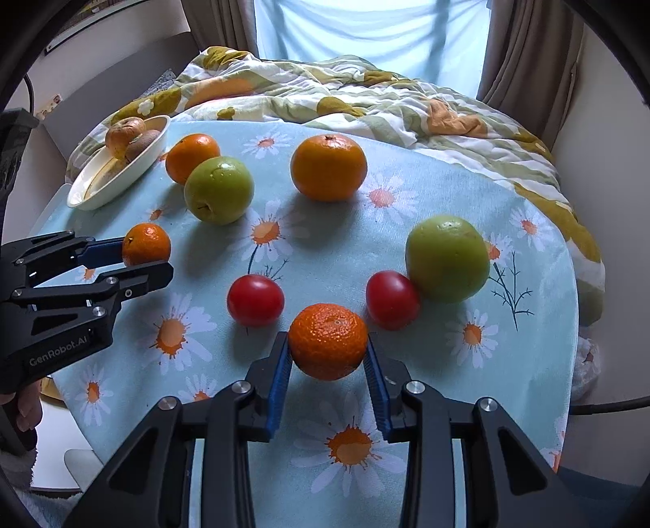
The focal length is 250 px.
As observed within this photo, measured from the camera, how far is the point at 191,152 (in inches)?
7.27

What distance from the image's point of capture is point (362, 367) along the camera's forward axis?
0.437 feet

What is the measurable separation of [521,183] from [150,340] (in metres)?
0.71

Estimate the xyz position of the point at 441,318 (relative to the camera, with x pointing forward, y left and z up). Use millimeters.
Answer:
(145, -74, -26)

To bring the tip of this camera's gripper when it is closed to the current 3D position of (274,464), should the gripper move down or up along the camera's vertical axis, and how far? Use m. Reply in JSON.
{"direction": "down", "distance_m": 0.067}

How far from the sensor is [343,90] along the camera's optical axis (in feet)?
2.45

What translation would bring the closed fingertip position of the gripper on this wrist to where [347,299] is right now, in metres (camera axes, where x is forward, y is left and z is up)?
(0.025, -0.013, 0.023)

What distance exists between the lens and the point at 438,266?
122 mm

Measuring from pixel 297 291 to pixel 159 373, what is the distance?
113mm

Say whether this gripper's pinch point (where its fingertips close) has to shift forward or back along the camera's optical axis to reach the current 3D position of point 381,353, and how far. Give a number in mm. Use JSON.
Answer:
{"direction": "back", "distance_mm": 33}

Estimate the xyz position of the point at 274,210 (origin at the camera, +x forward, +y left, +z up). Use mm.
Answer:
(192, 41, 53)

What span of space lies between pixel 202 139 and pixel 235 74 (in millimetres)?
783

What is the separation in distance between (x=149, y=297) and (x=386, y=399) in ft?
0.60

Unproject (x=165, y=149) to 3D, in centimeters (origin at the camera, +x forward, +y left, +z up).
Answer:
(26.9, 22.9, 18.4)

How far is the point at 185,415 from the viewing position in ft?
0.20

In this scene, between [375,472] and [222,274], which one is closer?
[375,472]

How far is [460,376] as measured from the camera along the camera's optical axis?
12.6cm

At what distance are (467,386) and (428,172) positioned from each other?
19.0 cm

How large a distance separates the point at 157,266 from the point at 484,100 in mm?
1407

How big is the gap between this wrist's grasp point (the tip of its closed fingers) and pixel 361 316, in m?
0.03

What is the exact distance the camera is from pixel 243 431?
6.1cm

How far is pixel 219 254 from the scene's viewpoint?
17.4 cm

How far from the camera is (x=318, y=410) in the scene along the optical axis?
123 mm

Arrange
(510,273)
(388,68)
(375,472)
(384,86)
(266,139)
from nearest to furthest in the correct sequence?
1. (375,472)
2. (510,273)
3. (266,139)
4. (384,86)
5. (388,68)

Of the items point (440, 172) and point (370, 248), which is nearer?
point (370, 248)

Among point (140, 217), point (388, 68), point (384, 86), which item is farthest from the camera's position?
point (388, 68)

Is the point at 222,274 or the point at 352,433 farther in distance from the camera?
the point at 222,274
